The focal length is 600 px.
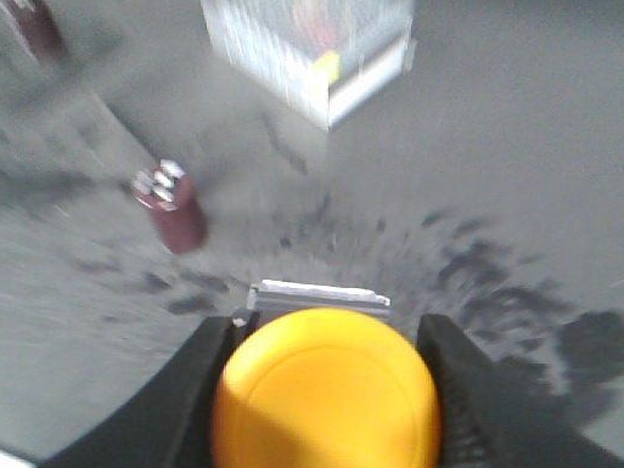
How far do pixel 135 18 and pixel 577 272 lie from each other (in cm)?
39.0

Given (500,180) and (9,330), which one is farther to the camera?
(500,180)

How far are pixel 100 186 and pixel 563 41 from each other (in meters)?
0.364

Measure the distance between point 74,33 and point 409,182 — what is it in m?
0.301

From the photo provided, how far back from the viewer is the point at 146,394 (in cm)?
8.9

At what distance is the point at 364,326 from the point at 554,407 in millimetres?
252

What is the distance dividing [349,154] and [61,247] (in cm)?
19.2

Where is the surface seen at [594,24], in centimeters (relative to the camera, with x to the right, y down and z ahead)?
(22.7, -16.9, 47.8)

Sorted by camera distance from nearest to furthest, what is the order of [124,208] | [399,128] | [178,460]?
[178,460] → [124,208] → [399,128]

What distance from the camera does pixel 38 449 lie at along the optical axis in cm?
30.9

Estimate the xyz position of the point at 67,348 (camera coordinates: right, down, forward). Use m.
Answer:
(-0.134, 0.062, 0.338)

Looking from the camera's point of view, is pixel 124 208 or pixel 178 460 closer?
pixel 178 460

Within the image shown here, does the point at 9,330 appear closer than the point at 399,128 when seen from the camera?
Yes

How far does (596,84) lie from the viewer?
0.441m

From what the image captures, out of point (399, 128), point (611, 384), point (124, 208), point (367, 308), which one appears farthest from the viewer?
point (399, 128)

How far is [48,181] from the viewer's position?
0.405 meters

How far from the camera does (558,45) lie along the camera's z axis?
1.530 ft

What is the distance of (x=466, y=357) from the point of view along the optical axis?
0.098m

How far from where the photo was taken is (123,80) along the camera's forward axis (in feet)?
1.502

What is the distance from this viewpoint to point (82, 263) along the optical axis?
369 millimetres

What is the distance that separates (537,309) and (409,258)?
0.077 metres

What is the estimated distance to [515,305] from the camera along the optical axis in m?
0.344

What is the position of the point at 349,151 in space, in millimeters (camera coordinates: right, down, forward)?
(26, -57, 412)
